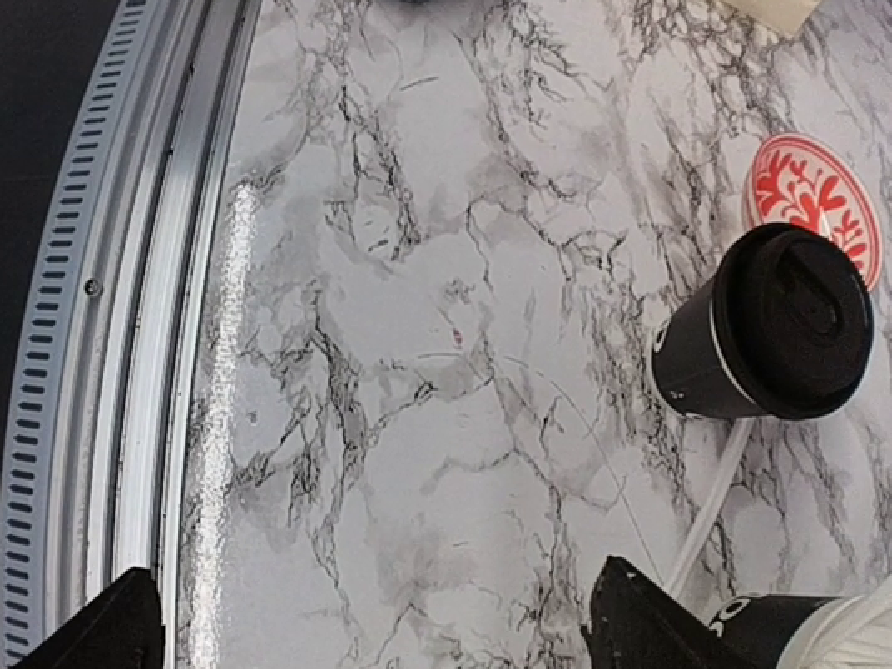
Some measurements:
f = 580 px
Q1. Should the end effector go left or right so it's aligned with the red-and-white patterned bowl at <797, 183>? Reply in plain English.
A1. For the red-and-white patterned bowl at <797, 183>, it's right.

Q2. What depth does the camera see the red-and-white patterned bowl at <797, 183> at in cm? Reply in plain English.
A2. Approximately 31.3 centimeters.

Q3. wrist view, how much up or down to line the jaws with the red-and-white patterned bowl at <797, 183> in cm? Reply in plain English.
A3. Approximately 3.1 centimeters up.

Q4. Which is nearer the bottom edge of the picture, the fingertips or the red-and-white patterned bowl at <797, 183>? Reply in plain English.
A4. The fingertips are closer to the bottom edge than the red-and-white patterned bowl at <797, 183>.

